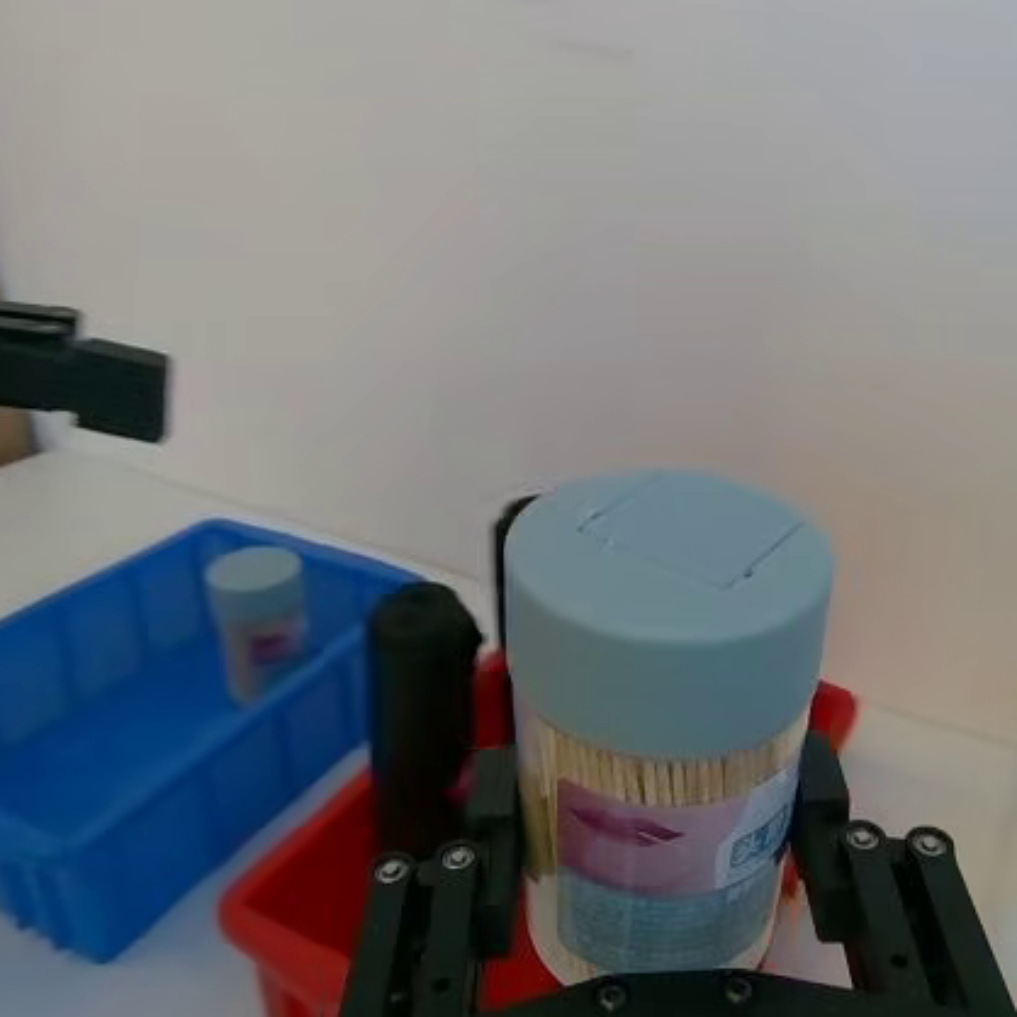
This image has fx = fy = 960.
Is the breadth of the lid @ (665, 587) smaller than 3 centimeters?
no

